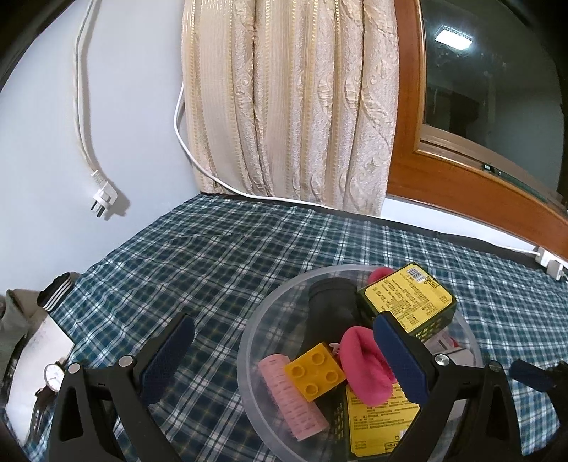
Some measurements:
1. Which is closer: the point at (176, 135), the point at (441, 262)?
point at (441, 262)
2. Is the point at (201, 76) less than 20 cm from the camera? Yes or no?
No.
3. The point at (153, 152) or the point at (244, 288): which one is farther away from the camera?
point at (153, 152)
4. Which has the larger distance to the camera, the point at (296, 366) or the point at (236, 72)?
point at (236, 72)
